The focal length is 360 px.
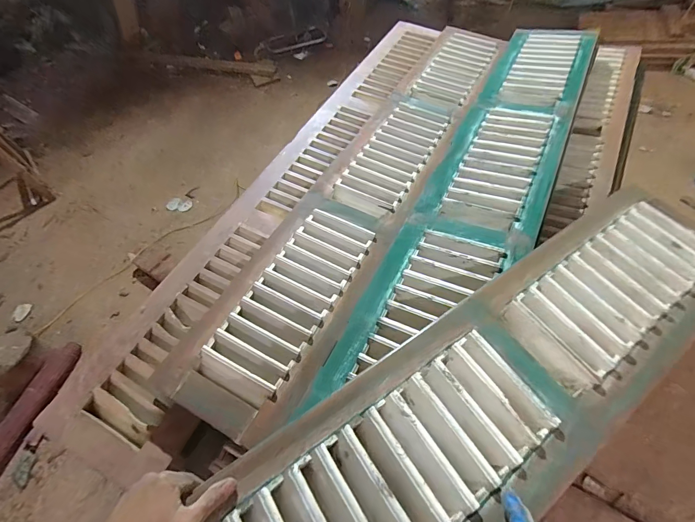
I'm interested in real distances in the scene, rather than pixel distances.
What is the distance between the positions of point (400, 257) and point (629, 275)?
0.43 m

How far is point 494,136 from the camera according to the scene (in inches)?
39.53

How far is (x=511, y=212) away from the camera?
812 millimetres

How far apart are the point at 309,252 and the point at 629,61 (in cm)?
142.5

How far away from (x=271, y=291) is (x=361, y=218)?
0.30m

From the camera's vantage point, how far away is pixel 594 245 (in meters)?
0.70

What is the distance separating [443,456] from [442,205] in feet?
1.81

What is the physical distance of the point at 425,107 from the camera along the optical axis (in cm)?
119.6

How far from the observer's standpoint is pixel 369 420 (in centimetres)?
50.6

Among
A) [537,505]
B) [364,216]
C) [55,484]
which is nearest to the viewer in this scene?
[537,505]

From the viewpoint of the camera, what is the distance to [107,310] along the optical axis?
6.139ft

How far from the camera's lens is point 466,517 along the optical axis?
0.45m

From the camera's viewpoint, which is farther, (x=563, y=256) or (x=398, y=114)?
(x=398, y=114)

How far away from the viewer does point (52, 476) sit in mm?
1432

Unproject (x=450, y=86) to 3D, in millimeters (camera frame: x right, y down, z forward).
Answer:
(366, -621, 1277)

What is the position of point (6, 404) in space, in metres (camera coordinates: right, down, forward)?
(-1.566, 0.658, 1.643)

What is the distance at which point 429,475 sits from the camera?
0.48 m

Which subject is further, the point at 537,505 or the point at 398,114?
the point at 398,114

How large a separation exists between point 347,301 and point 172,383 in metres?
0.38

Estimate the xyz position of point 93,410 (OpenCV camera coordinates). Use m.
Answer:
(-0.527, 0.309, 0.743)

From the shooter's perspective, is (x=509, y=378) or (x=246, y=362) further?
(x=246, y=362)

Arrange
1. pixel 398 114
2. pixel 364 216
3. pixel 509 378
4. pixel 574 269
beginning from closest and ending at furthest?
1. pixel 509 378
2. pixel 574 269
3. pixel 364 216
4. pixel 398 114

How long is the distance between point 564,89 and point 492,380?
1.01 metres
